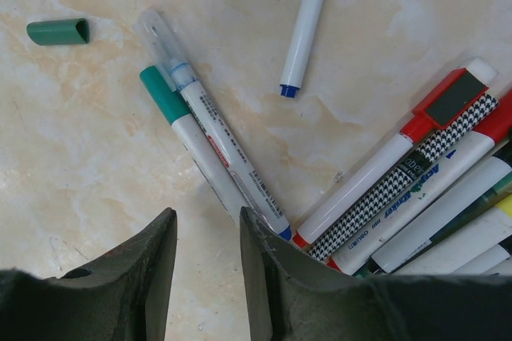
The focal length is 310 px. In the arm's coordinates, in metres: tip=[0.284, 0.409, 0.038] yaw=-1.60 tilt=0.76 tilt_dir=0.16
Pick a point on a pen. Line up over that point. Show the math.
Pen: at (156, 35)
Where the gripper would land: (215, 205)
Gap right in the picture ≈ -0.029 m
Gap up in the picture ≈ 0.087 m
Picture right, in the arm's axes = (cos(yaw), sin(yaw)) = (cos(-1.60), sin(-1.60)) = (-0.029, -1.000)
Picture up, in the arm's axes = (-sin(yaw), cos(yaw)) = (1.000, -0.029)
Move = gap right · picture right + gap up · picture up = -0.029 · (-0.029, -1.000) + 0.087 · (1.000, -0.029) = (0.088, 0.026) m
Goal = tip + move = (0.284, 0.409) + (0.088, 0.026) = (0.372, 0.435) m
Length of the move = √(0.088² + 0.026²) = 0.092 m
Already lined up (within 0.02 m)? 0.092 ≥ 0.02, so no
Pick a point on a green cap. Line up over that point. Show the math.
Green cap: at (171, 103)
Where the gripper would land: (215, 205)
Gap right in the picture ≈ -0.021 m
Gap up in the picture ≈ 0.054 m
Picture right, in the arm's axes = (cos(yaw), sin(yaw)) = (cos(-1.60), sin(-1.60)) = (-0.029, -1.000)
Picture up, in the arm's axes = (-sin(yaw), cos(yaw)) = (1.000, -0.029)
Move = gap right · picture right + gap up · picture up = -0.021 · (-0.029, -1.000) + 0.054 · (1.000, -0.029) = (0.055, 0.019) m
Goal = tip + move = (0.284, 0.409) + (0.055, 0.019) = (0.339, 0.428) m
Length of the move = √(0.055² + 0.019²) = 0.058 m
Already lined up (within 0.02 m)? 0.058 ≥ 0.02, so no
